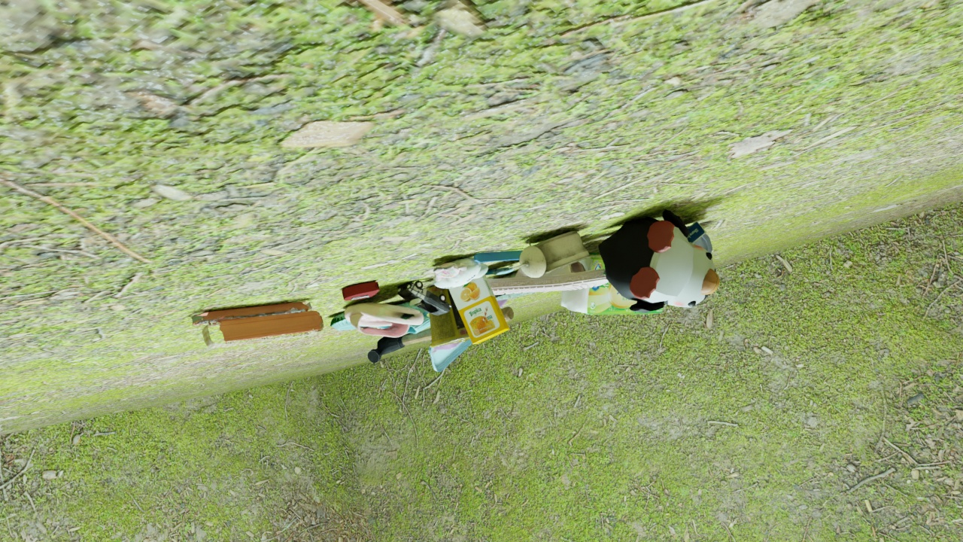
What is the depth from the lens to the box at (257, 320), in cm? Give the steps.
Opposite edges: (202, 330), (319, 314)
True size across the line of sight ≈ 17.1 cm
Apparent size = √((319 - 202)² + (330 - 314)²) = 118 px
Focal length ≈ 690 px
Depth = focal length · true size / apparent size = 690 · 17.1 / 118 = 100.0 cm
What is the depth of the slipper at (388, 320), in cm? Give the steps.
Opposite edges: (344, 312), (423, 321)
True size across the line of sight ≈ 13.9 cm
Apparent size = √((423 - 344)² + (321 - 312)²) = 80 px
Depth = focal length · true size / apparent size = 690 · 13.9 / 80 = 119.9 cm
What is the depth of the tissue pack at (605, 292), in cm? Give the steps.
Opposite edges: (568, 309), (661, 309)
True size across the line of sight ≈ 17.3 cm
Apparent size = 661 - 568 = 93 px
Depth = focal length · true size / apparent size = 690 · 17.3 / 93 = 128.4 cm
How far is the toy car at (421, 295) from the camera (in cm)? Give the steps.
Opposite edges: (401, 285), (449, 310)
True size across the line of sight ≈ 9.1 cm
Apparent size = √((449 - 401)² + (310 - 285)²) = 54 px
Depth = focal length · true size / apparent size = 690 · 9.1 / 54 = 116.3 cm
